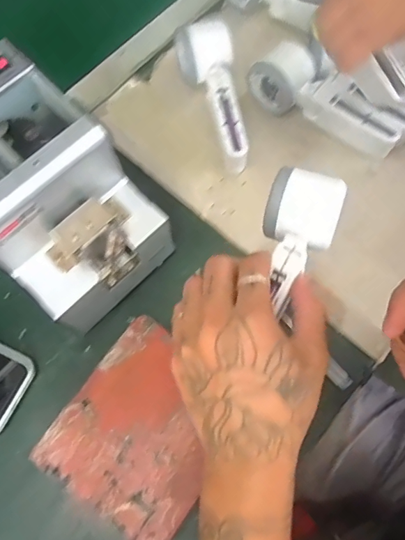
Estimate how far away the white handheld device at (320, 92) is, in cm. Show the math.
Opposite edges: (263, 57), (383, 158)
True span ≈ 16.4 cm
Span in the image = √((383 − 263)² + (158 − 57)²) = 157 px
Focal length ≈ 450 px
Depth = focal length × true span / span in the image = 450 × 16.4 / 157 = 47.0 cm
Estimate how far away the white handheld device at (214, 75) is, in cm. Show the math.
Opposite edges: (198, 20), (236, 173)
True span ≈ 16.9 cm
Span in the image = √((236 − 198)² + (173 − 20)²) = 158 px
Depth = focal length × true span / span in the image = 450 × 16.9 / 158 = 48.1 cm
